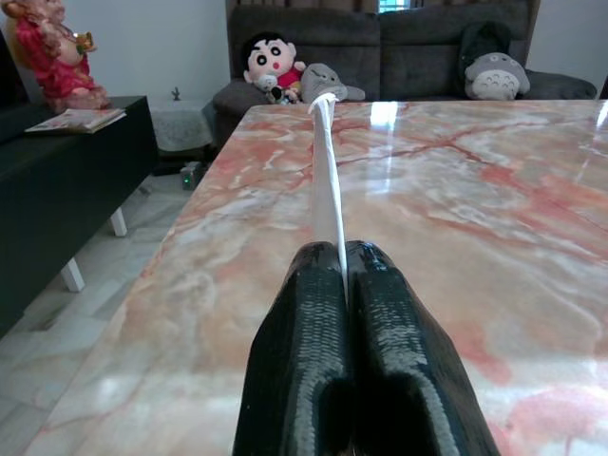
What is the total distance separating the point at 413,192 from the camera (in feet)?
1.399

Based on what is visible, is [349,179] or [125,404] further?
[349,179]

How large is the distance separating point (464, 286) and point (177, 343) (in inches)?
8.15

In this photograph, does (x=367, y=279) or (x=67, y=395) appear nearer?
(x=367, y=279)

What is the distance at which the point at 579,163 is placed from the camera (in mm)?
491

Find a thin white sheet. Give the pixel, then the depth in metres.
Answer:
[328,161], 0.104 metres

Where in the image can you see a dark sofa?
(418, 47)

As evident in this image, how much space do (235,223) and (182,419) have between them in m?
0.208

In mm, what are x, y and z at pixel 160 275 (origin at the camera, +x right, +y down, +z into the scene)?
(-119, 41, 309)

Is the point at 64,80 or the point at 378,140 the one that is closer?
the point at 378,140

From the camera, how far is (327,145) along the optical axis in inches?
4.01

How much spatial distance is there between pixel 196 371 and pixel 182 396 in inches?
0.66

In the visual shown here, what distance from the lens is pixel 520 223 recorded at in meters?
0.363

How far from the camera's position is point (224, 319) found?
0.861 ft

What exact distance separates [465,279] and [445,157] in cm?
27.2

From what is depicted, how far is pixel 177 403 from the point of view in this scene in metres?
0.207

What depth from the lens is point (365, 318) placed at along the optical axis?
0.064m

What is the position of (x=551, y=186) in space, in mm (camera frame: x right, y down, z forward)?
(277, -43, 433)

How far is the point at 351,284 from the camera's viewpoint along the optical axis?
7.6 centimetres
